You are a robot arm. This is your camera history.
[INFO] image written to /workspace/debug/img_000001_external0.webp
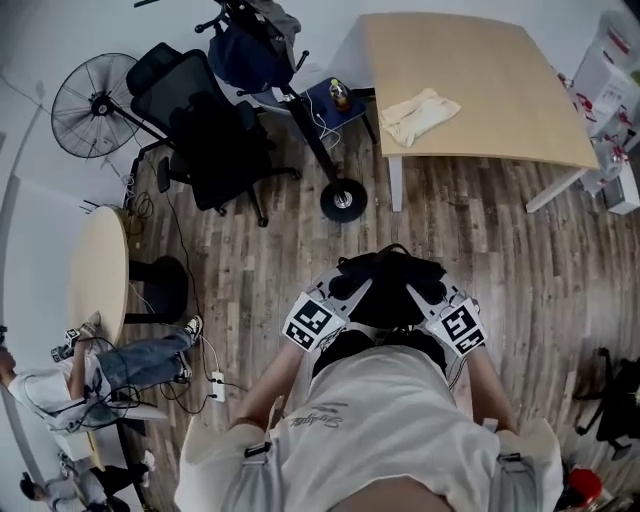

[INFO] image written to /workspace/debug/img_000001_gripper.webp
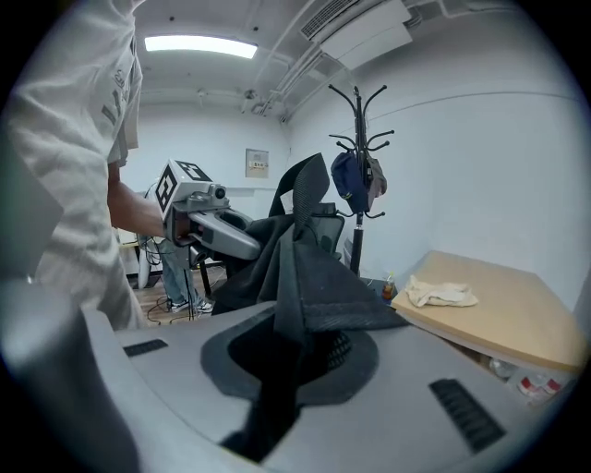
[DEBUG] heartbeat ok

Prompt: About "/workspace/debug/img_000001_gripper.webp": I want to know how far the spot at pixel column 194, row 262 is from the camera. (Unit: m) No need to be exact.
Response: 0.2

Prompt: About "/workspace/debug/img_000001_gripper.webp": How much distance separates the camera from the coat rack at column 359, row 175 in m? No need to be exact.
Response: 0.6

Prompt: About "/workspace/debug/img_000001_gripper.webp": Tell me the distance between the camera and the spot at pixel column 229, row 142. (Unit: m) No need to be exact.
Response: 2.2

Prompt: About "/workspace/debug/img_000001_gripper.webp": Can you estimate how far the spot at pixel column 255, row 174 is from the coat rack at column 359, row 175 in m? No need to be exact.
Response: 2.4

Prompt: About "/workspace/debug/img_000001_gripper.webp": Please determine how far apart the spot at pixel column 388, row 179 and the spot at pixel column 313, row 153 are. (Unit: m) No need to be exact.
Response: 1.3

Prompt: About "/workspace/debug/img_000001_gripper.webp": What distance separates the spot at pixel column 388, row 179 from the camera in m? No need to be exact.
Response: 1.2

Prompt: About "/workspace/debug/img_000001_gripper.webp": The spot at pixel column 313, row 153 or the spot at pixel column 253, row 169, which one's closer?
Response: spot at pixel column 313, row 153

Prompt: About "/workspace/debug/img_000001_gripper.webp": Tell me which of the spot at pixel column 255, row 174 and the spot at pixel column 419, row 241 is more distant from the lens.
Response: spot at pixel column 255, row 174

